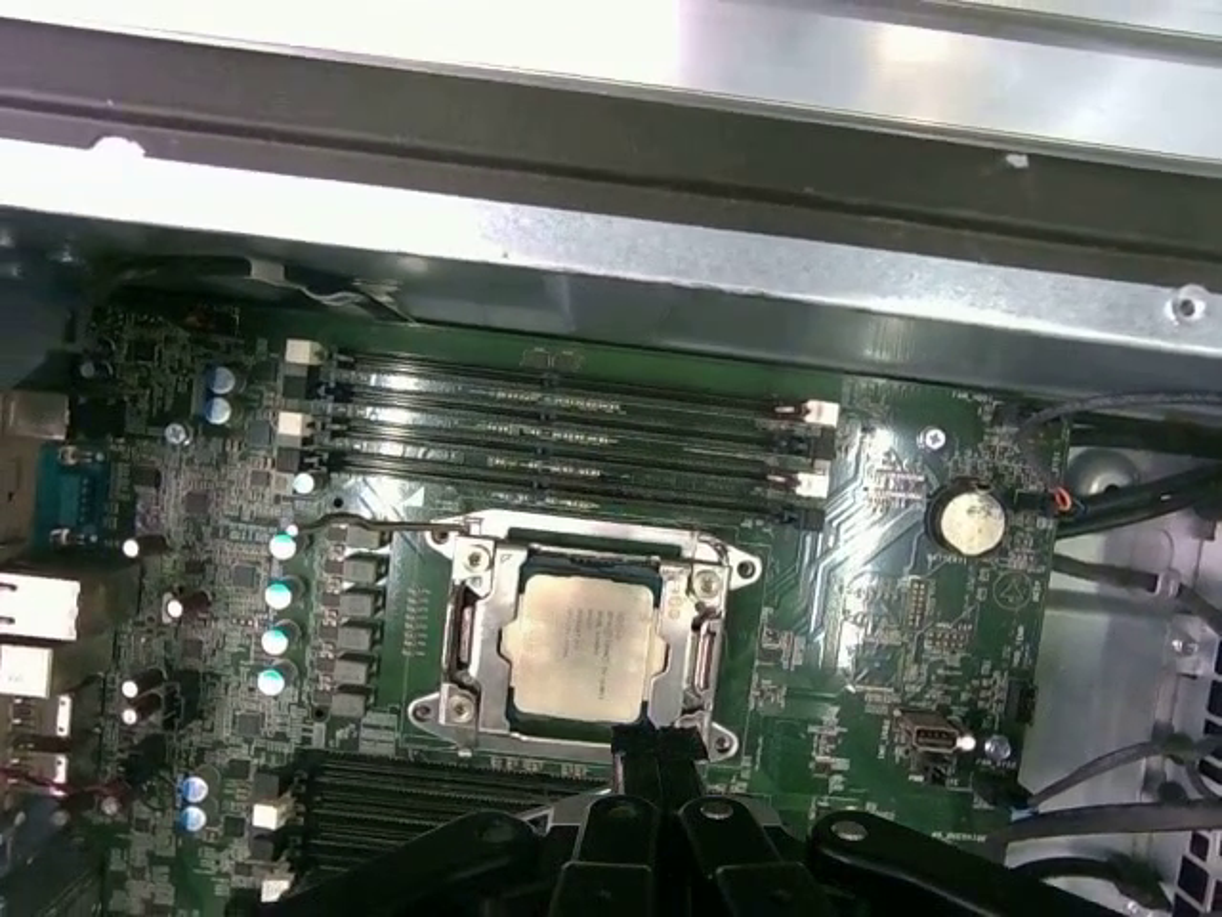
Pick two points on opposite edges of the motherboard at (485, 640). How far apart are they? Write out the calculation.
Physical size ≈ 28.6 cm
Edge pixels: (116, 601), (1035, 699)
Size in pixels = √((1035 − 116)² + (699 − 601)²) = 924 px
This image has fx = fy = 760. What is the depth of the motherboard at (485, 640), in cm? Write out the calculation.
Distance = focal length × physical size ÷ size in pixels = 760 × 28.6 ÷ 924 = 23.5 cm
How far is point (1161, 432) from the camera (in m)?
0.251
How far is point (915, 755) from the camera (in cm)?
24.1
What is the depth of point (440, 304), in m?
0.222
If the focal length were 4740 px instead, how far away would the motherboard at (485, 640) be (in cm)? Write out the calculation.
Distance = focal length × physical size ÷ size in pixels = 4740 × 28.6 ÷ 924 = 146.7 cm
